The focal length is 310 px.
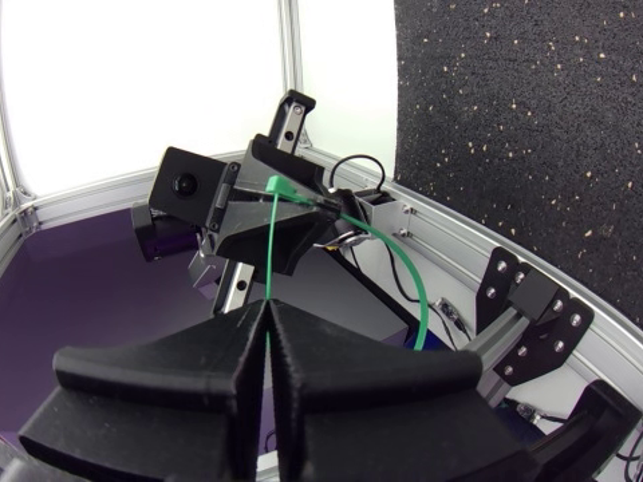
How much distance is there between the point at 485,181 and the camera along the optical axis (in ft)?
1.138

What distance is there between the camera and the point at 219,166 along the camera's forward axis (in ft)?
0.625

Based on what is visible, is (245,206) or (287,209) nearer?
(287,209)

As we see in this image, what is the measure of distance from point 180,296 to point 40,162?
5.165 ft

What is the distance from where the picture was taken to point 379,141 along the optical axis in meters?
0.521

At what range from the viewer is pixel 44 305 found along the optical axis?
1545mm

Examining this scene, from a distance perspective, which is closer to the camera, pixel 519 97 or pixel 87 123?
pixel 519 97

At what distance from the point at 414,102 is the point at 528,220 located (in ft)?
0.769

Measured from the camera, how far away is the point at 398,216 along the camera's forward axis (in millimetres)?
471

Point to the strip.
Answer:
(269, 248)

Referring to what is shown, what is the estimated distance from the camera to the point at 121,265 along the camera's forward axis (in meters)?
2.131

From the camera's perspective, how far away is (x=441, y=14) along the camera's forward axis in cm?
30.0

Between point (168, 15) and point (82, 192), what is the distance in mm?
463

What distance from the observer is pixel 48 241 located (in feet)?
6.717

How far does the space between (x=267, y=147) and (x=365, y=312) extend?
1.730 meters

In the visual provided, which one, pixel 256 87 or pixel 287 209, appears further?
pixel 256 87

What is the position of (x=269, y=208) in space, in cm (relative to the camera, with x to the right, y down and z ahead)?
(-2.2, -1.4, 12.9)

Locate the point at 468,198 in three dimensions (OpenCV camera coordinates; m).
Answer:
(0.202, -0.054, 0.380)
